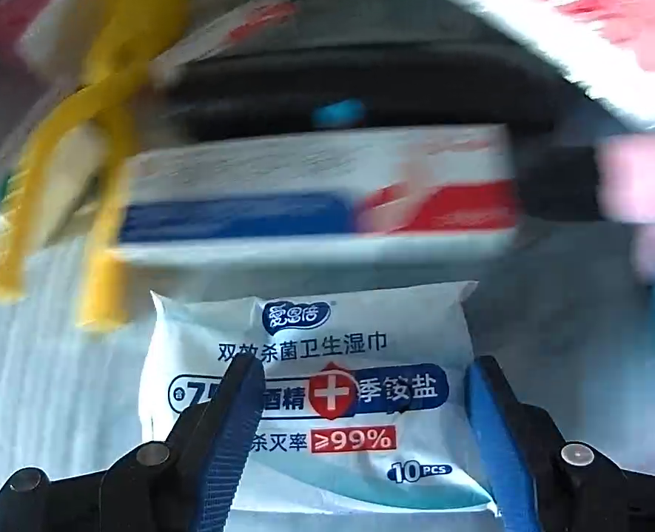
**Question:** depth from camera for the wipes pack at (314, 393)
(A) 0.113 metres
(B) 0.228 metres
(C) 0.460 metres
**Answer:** A

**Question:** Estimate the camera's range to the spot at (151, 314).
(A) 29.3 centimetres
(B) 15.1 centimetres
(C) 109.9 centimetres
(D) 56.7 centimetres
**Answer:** B

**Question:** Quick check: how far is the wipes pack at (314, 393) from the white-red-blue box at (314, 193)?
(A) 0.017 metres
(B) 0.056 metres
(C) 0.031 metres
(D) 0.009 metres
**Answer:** B

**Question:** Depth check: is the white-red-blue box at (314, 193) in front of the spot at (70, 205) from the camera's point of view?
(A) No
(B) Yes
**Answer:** B

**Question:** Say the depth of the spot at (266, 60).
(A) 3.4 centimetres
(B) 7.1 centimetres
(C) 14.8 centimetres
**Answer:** C

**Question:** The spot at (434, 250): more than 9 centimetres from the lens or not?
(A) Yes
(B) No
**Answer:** A

